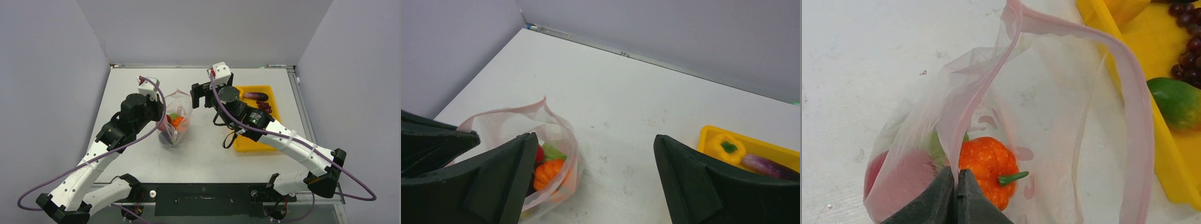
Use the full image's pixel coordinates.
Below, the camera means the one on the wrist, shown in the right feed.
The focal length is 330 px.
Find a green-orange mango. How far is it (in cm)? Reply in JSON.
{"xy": [1184, 102], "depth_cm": 44.2}
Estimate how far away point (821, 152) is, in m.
0.414
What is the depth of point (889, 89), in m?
0.449
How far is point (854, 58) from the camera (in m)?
0.454
